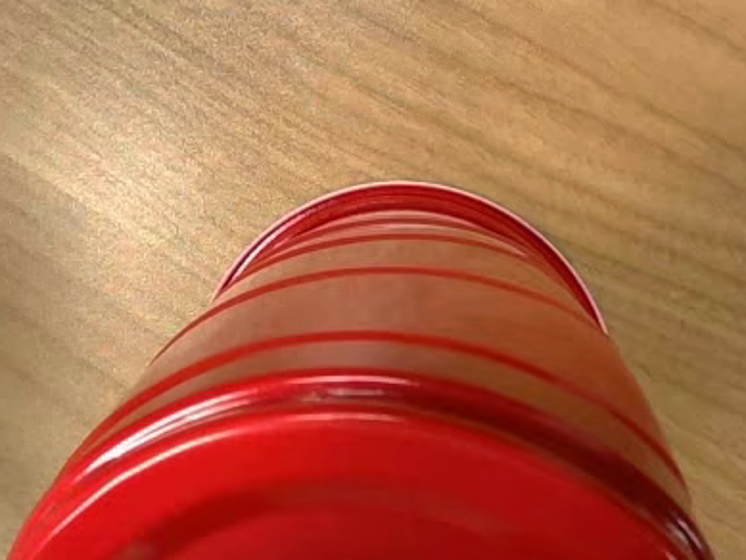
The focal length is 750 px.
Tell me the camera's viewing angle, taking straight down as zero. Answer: About 6°.
